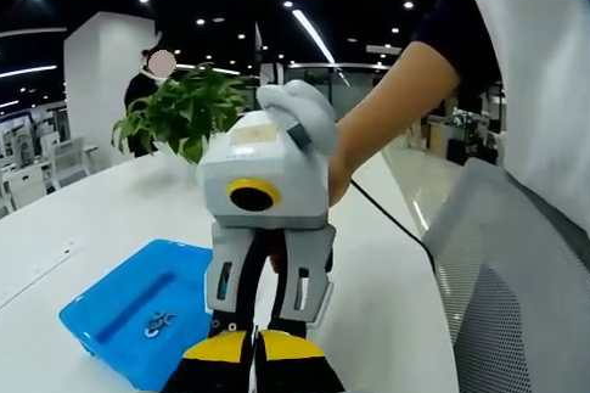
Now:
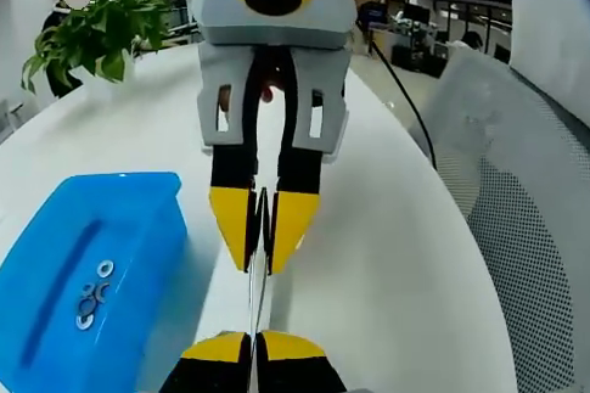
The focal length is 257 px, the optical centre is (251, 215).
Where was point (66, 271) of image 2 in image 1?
[142, 300]
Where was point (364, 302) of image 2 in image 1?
[339, 355]
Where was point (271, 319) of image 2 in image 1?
hidden
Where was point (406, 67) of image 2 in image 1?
[459, 161]
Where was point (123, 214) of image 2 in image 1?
[193, 274]
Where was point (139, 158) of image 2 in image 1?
[207, 236]
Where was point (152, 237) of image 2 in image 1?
hidden
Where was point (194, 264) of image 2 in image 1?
hidden
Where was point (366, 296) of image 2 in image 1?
[342, 351]
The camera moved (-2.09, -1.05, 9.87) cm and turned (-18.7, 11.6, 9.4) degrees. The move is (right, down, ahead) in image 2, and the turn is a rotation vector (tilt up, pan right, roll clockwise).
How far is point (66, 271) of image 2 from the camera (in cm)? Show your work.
In image 1: (142, 300)
Lens distortion: too large to triangulate
Depth ≈ 17.1 cm
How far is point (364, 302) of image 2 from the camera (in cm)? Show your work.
In image 1: (339, 355)
Lens distortion: too large to triangulate
Depth ≈ 14.2 cm
